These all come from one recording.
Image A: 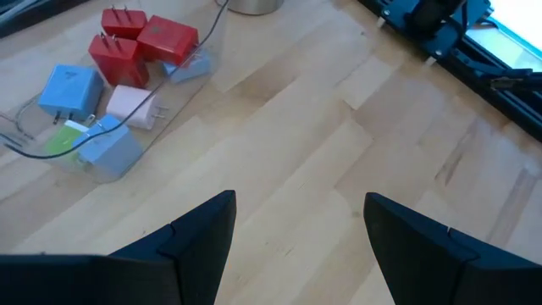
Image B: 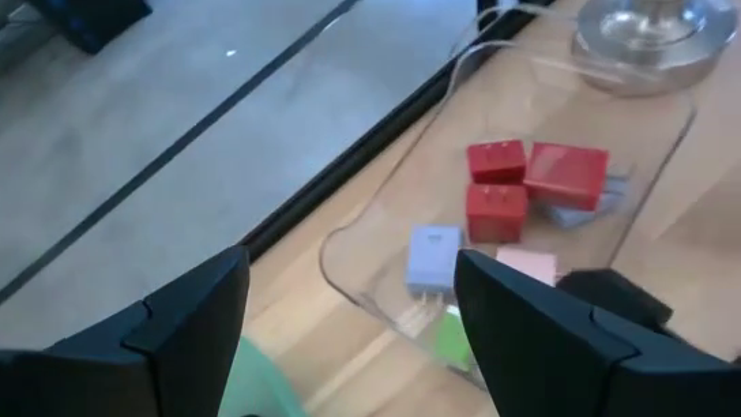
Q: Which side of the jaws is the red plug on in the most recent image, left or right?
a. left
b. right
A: b. right
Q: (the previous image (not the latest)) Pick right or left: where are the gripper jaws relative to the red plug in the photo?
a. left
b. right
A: b. right
